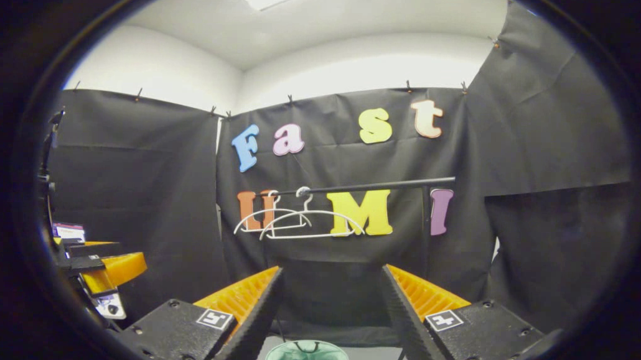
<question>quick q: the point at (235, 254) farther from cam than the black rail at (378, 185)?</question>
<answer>Yes.</answer>
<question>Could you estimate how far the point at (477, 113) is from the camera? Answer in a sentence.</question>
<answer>The camera depth at the point at (477, 113) is 83.9 centimeters.</answer>
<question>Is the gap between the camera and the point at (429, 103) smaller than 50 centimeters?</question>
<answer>No.</answer>
